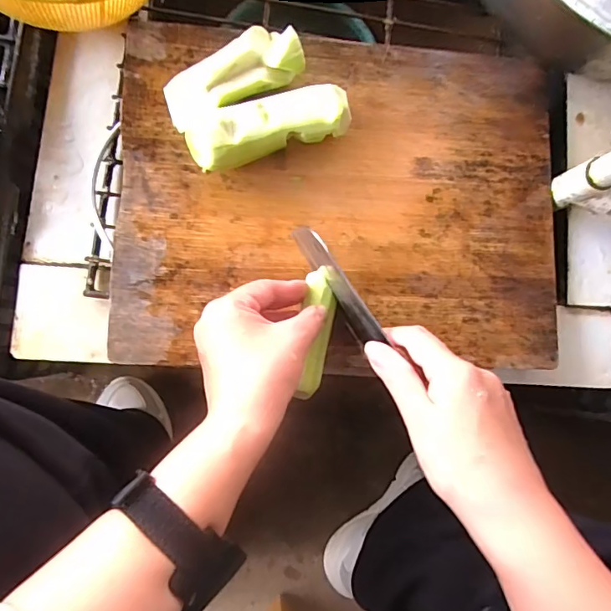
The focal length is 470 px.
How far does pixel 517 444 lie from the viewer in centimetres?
28.7

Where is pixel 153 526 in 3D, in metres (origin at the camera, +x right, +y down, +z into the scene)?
(-0.081, 0.117, 0.252)

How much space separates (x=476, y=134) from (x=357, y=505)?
0.528m

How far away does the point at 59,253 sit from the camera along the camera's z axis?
425 mm

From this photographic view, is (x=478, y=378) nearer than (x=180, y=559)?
No

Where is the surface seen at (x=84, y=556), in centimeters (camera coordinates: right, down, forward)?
(-11.4, 12.9, 24.5)

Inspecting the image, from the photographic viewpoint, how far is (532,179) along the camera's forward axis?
0.453 meters

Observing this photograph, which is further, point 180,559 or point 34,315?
point 34,315

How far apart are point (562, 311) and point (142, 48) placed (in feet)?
1.538

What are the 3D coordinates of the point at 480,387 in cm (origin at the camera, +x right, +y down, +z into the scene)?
(10.7, 5.0, 29.0)

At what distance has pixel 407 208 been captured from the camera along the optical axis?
43.5 cm

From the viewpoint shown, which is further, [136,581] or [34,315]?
[34,315]

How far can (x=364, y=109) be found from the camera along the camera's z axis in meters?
0.440

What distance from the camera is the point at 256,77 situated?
15.52 inches

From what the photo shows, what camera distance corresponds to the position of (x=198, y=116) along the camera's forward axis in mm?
394

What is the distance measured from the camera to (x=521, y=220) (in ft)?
1.470

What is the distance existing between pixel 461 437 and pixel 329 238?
213 mm

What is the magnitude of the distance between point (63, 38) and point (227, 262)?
0.858 feet

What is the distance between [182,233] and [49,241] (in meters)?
0.125

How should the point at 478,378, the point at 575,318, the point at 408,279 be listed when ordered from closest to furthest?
the point at 478,378, the point at 408,279, the point at 575,318

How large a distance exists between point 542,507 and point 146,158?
39.0cm

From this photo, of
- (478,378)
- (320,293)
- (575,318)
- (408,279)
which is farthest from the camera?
(575,318)

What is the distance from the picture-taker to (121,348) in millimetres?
391
